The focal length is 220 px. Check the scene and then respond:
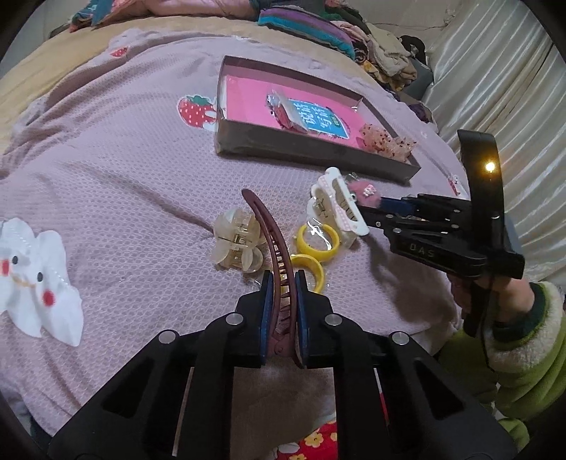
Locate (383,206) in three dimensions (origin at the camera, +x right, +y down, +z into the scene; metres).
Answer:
(0.107, -0.020, 0.213)

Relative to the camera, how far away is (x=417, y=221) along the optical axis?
0.160m

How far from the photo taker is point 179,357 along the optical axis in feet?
0.201

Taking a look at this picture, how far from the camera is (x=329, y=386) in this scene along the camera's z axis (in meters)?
0.127

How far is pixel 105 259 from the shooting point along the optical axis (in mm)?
112

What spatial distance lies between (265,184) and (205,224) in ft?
0.231

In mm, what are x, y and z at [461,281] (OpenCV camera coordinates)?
(164, 51, 145)

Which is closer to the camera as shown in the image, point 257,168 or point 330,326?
point 330,326

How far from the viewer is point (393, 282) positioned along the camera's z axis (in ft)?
0.654

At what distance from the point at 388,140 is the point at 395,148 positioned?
2.5 centimetres

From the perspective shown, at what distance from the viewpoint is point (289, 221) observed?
189 millimetres

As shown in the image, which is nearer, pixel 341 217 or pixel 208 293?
pixel 208 293

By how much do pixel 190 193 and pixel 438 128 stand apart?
198.3 centimetres

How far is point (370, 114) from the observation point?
38.3 cm

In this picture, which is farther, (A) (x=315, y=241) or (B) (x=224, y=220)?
(A) (x=315, y=241)

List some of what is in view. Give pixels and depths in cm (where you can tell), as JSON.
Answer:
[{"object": "long maroon plastic hair clip", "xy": [272, 241]}, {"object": "mauve blanket", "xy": [105, 170], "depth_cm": 13.6}]

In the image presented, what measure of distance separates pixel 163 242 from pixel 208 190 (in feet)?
0.194

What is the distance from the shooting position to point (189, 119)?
0.209 metres
